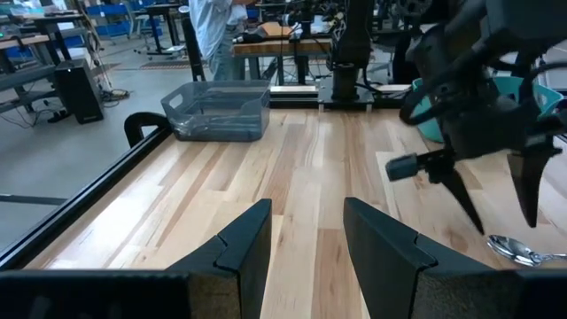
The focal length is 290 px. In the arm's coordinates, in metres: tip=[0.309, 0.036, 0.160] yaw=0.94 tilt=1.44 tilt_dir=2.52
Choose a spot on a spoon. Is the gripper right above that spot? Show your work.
Spoon: pixel (507, 246)
Where the gripper would land: below the picture
Offset right in the picture ≈ 0.208 m
Offset up in the picture ≈ 0.129 m
Picture right, in the arm's axes = (cos(yaw), sin(yaw)) = (cos(0.94), sin(0.94)) = (0.590, 0.808)
Picture up, in the arm's axes = (-sin(yaw), cos(yaw)) = (-0.808, 0.590)
Move = offset right · picture right + offset up · picture up = 0.208 · (0.590, 0.808) + 0.129 · (-0.808, 0.590) = (0.018, 0.244) m
Goal = tip + move = (0.309, 0.036) + (0.018, 0.244) = (0.327, 0.280) m
Length of the move = √(0.018² + 0.244²) = 0.245 m
Lined up (within 0.02 m)? 0.245 ≥ 0.02, so no
